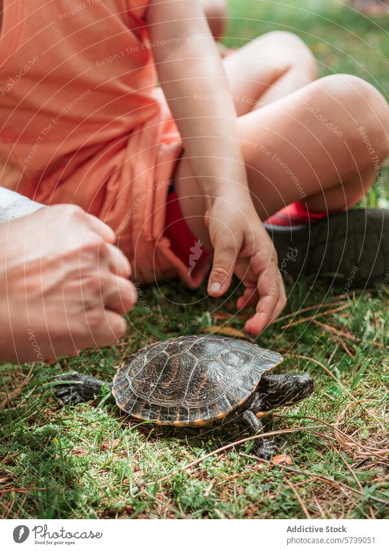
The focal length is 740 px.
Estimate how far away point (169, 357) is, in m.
0.637
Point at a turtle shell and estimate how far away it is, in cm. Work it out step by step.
Pixel: (191, 379)
Endpoints: (113, 394), (281, 361)
Apparent size = √((281 - 113)² + (394 - 361)²) = 171 px
Real size ≈ 14.5 cm
Depth = focal length × real size / apparent size = 740 × 14.5 / 171 = 62.7 cm
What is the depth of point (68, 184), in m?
0.711
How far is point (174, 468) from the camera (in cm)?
57.2
